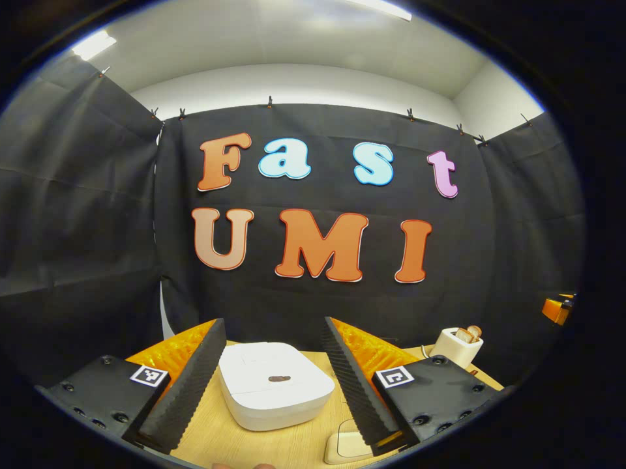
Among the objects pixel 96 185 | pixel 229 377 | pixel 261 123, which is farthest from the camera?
pixel 261 123

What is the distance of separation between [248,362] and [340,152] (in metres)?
0.982

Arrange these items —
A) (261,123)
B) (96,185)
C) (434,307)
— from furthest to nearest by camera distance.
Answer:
(261,123)
(434,307)
(96,185)

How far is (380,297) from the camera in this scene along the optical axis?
0.816m

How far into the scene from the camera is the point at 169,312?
863 millimetres

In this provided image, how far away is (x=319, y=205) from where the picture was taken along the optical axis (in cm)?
86.0

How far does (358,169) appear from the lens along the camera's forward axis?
87.7 centimetres

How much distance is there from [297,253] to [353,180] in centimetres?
42.9

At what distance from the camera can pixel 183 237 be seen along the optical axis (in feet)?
2.977

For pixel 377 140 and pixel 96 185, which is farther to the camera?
pixel 377 140

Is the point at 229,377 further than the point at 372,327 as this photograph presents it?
No

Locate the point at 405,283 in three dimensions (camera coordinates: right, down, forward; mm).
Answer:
(407, 230, 820)

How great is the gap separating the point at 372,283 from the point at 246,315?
57.4 centimetres

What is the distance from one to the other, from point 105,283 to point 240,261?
0.612 m

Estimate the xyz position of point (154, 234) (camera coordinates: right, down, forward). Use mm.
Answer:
(-817, -1, 860)

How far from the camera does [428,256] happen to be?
0.825 meters

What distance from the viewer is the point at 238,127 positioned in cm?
88.6

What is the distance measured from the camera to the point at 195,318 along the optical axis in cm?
94.5

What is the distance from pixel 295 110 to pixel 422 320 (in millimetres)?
1308

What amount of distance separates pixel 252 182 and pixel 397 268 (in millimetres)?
756

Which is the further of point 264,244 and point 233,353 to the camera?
point 264,244

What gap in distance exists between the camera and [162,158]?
34.10 inches

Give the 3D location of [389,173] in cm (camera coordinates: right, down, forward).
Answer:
(36.2, -31.1, 87.9)
